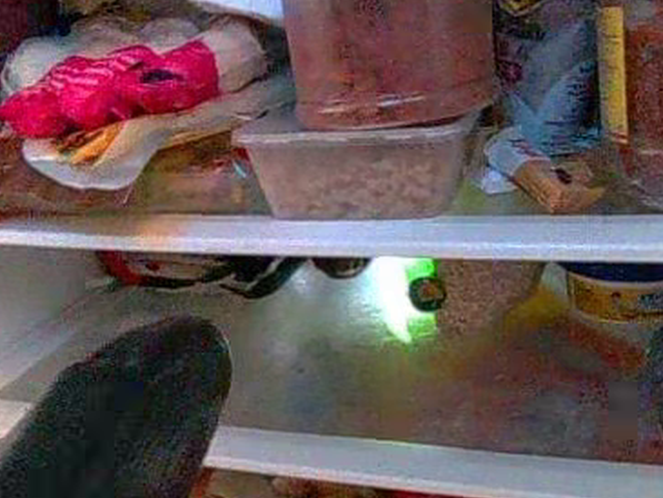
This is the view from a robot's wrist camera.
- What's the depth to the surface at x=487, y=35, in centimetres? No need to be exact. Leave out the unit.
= 33
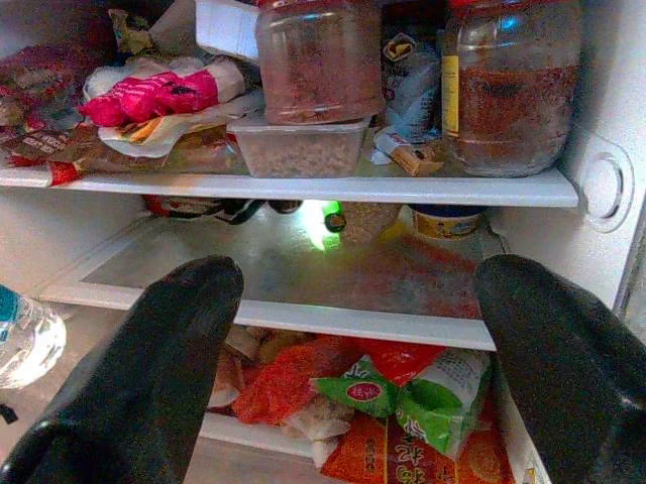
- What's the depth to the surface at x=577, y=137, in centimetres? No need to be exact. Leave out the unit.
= 30
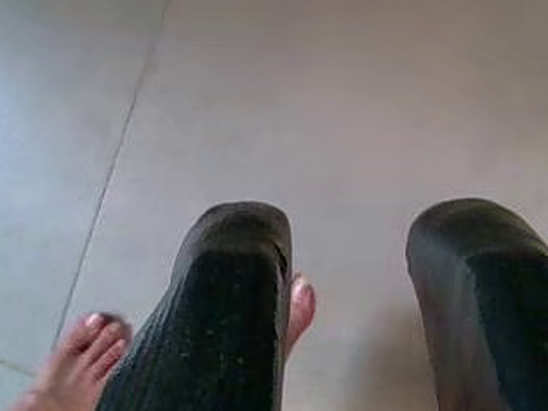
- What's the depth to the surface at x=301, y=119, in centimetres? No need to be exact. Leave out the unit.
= 66
